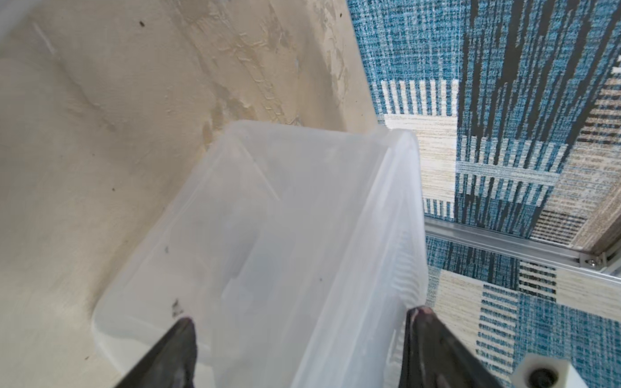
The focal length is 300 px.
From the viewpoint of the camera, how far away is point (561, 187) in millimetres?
467

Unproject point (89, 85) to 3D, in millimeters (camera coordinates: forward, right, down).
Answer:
(118, -90, -41)

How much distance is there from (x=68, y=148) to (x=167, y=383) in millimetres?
95

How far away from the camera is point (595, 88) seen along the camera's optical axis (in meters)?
0.32

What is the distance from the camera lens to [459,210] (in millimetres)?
642

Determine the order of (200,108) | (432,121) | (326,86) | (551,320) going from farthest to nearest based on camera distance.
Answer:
(551,320) > (432,121) > (326,86) > (200,108)

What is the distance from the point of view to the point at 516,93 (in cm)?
36.1

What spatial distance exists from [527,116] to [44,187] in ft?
1.57

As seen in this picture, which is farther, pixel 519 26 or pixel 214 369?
pixel 519 26

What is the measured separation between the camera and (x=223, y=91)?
17.7 centimetres

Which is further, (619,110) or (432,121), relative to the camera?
(432,121)

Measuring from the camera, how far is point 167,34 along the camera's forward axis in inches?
5.52

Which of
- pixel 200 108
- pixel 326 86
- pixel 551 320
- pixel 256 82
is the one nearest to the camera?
pixel 200 108

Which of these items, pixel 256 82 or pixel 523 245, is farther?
pixel 523 245

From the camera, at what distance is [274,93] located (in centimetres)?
22.0

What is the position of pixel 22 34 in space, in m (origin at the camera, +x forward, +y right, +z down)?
(0.097, -0.098, -0.051)

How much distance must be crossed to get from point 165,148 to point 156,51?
4.4 cm

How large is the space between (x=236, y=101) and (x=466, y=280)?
64.8 centimetres

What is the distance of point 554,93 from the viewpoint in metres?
0.34

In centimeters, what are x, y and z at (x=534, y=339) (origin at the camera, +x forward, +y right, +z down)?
(57.7, 41.2, 24.6)

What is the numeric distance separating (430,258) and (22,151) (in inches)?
28.66

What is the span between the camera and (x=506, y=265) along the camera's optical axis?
644 mm

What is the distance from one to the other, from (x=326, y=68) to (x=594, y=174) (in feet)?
1.38
